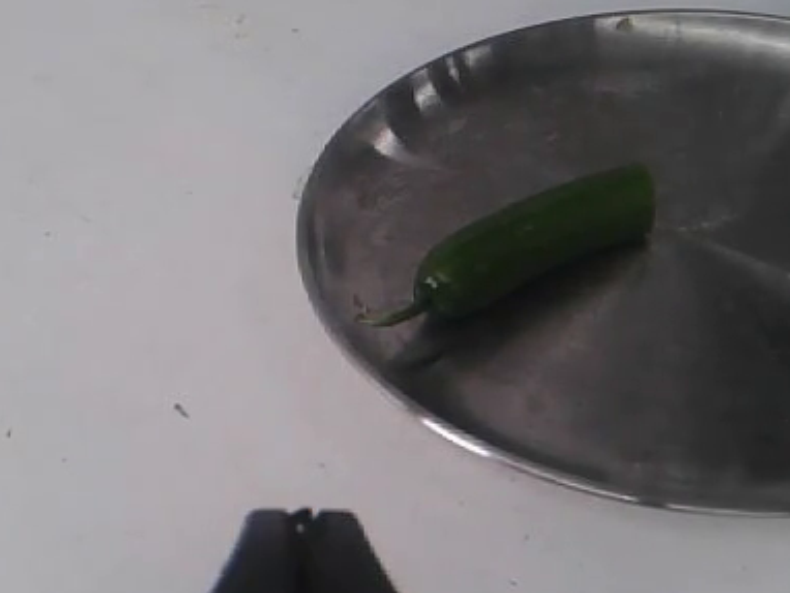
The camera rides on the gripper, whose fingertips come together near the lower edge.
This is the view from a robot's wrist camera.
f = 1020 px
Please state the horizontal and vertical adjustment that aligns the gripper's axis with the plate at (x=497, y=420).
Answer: The in-plane displacement from the gripper axis to the plate at (x=497, y=420) amounts to 6.0 cm right and 6.5 cm down.
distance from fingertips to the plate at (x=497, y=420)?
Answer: The fingertips are 19.4 cm from the plate at (x=497, y=420).
